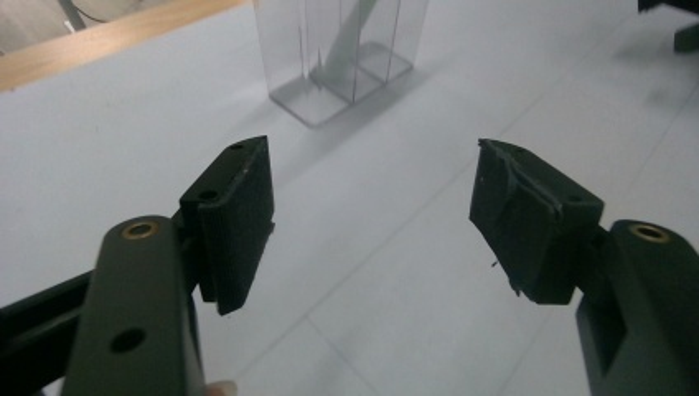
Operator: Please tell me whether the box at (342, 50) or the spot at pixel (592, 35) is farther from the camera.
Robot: the spot at pixel (592, 35)
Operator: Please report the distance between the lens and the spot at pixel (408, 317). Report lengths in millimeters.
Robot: roughly 189 mm
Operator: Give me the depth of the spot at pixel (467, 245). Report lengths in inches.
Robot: roughly 8.5 in
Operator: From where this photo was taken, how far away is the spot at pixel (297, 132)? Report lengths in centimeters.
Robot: roughly 27.0 cm
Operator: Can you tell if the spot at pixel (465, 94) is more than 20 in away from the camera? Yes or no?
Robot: no
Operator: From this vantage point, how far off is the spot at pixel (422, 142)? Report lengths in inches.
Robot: roughly 10.6 in
